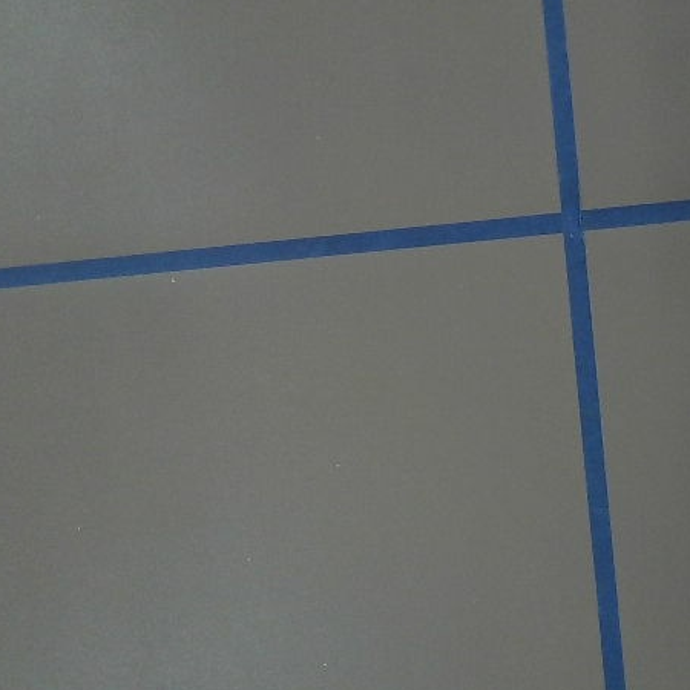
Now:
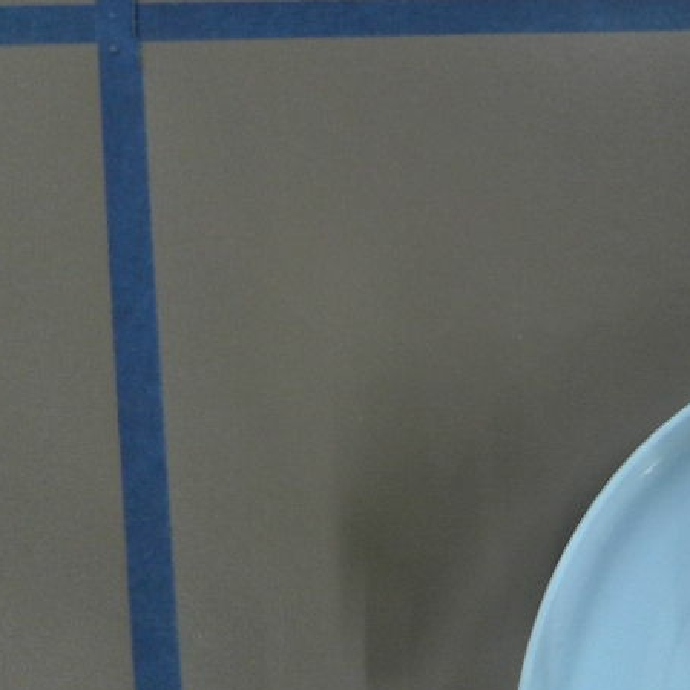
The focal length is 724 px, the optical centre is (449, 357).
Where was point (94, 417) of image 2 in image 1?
[561, 415]
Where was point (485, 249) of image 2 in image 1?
out of view
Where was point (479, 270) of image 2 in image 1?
out of view
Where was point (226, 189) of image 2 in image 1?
[621, 300]
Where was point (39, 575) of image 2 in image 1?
[538, 488]
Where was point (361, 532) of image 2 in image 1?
[689, 474]
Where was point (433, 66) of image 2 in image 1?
out of view
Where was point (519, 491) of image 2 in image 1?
out of view
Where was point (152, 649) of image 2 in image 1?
[589, 524]
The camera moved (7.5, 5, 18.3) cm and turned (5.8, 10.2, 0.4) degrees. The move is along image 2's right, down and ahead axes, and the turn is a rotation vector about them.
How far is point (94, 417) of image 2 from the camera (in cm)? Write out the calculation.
Same point in image 1: (561, 415)
Lens distortion: small
With the camera's turn undone = (561, 415) rotated by (-5.8, -10.2, -0.4) degrees = (432, 488)
Disparity in x = 432 - 94 = 338 px
Pixels from centre = 432 - 449 = -17 px
Depth = (focal length * move right - pixels from centre * move ahead) / disparity = (724 * 7.5 - (-17) * 18.3) / 338 = (5430 - (-311.1)) / 338 = 5741.1 / 338 = 17.0 cm
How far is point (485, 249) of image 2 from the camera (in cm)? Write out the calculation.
Same point in image 1: out of view, so can't triangulate
Depth by eye ~ 18.6 cm
